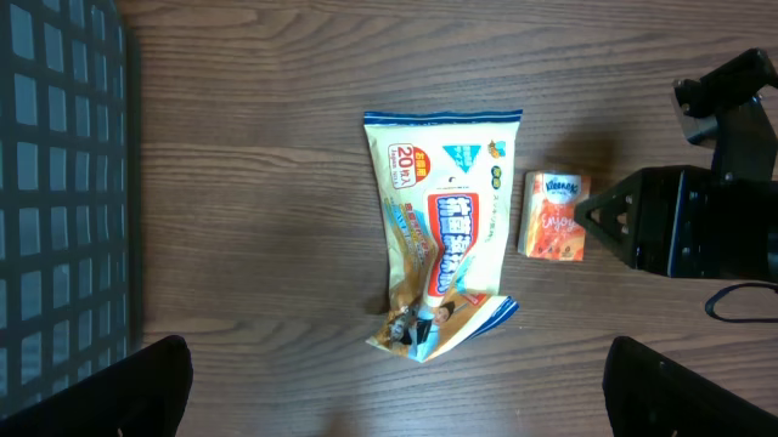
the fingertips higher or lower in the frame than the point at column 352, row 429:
Higher.
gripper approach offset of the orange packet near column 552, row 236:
22.8 centimetres.
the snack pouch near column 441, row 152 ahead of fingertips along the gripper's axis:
24.8 centimetres.
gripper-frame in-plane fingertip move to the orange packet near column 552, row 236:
Right by 14.0 centimetres, then down by 9.0 centimetres.
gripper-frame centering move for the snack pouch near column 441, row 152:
Right by 4.3 centimetres, then down by 2.2 centimetres.
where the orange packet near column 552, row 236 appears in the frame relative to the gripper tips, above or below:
Above.
